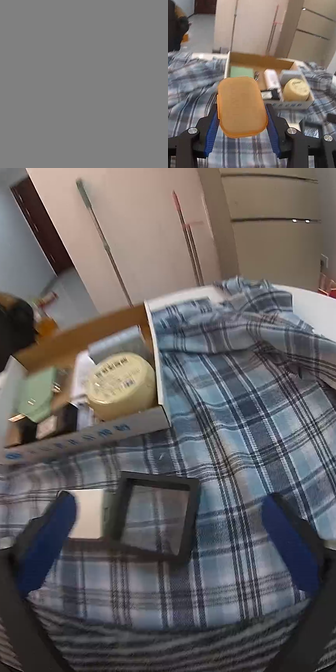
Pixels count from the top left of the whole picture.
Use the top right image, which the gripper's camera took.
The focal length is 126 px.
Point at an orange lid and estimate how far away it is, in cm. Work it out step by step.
Position in the image: (241, 108)
Edges: (217, 110), (264, 103)
Size in pixels = √((264 − 217)² + (110 − 103)²) = 48 px
Actual size ≈ 4.1 cm
Depth = focal length × actual size ÷ size in pixels = 126 × 4.1 ÷ 48 = 10.8 cm
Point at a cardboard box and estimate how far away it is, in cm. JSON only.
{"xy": [291, 105], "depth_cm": 29.3}
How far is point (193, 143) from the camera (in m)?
0.06
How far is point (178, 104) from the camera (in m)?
0.24
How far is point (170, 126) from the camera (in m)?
0.22
